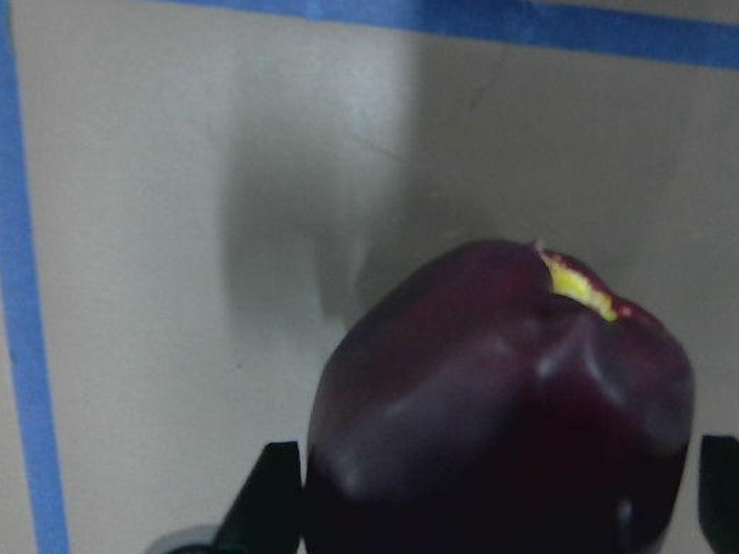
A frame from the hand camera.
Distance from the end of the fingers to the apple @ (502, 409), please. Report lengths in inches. Roughly 1.6 in.
